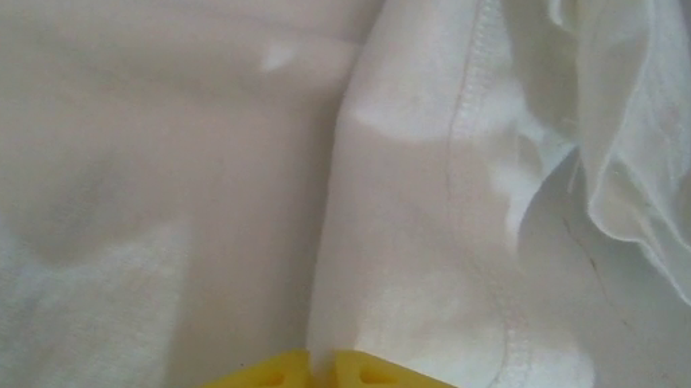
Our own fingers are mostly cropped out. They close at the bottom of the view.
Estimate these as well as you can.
What horizontal-and-vertical displacement aligns the gripper with the t-shirt at (421, 168)?
A) right: 1 inch, then up: 1 inch
B) left: 1 inch, then up: 1 inch
=> A)
In gripper-forward terms, how far away is the t-shirt at (421, 168) from the tips? No need to be exact.
=> 2 inches.
